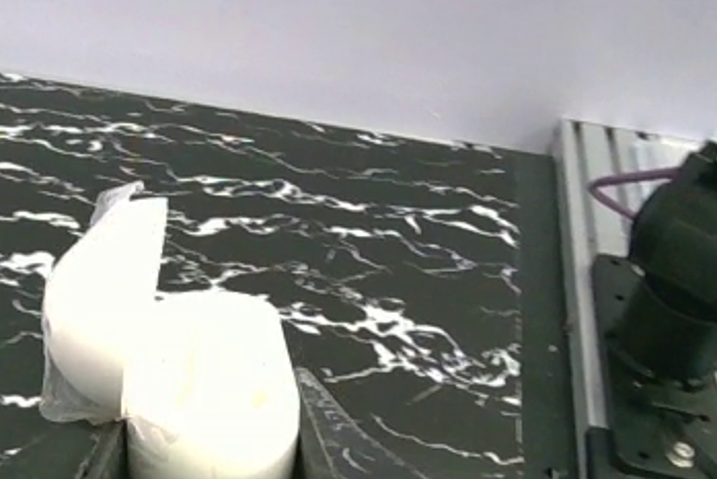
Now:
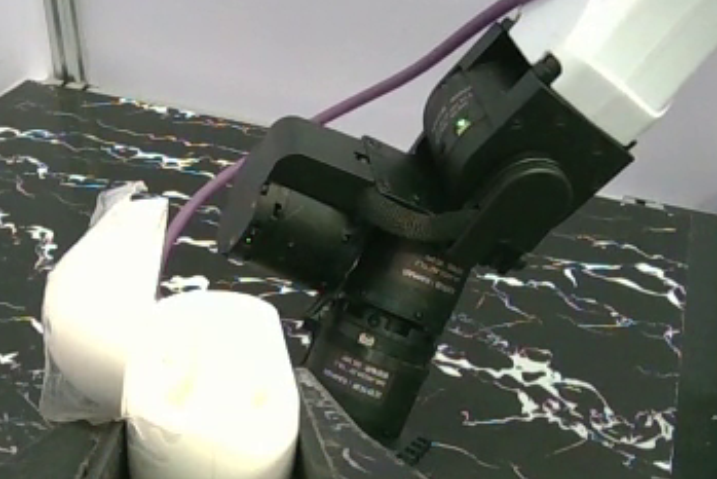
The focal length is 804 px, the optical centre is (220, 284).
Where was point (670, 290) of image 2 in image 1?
[504, 230]
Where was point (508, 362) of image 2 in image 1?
[362, 315]
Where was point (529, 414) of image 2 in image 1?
[386, 364]
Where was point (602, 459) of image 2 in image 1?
[458, 401]
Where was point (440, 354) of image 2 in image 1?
[297, 313]
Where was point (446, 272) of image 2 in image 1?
moved
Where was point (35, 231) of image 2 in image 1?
out of view
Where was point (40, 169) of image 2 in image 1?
out of view
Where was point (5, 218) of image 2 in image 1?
out of view
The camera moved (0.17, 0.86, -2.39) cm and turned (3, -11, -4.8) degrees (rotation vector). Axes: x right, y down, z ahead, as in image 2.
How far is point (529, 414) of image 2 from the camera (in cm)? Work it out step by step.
Match in image 1: (386, 364)
Lens distortion: small
With the camera's turn undone = (386, 364) rotated by (-3, 11, 4.8) degrees = (548, 434)
Parallax in y = 434 − 414 = 20 px
Pixels from centre = 434 − 284 = 150 px
Depth = (focal length × move down − pixels from centre × move ahead) / parallax = (804 × 0.86 − 150 × (-2.39)) / 20 = (691.44 − (-358.5)) / 20 = 1049.94 / 20 = 52.5 cm
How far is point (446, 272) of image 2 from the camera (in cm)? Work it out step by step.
Match in image 1: it moved, so can't triangulate
Depth by eye ≈ 36.4 cm
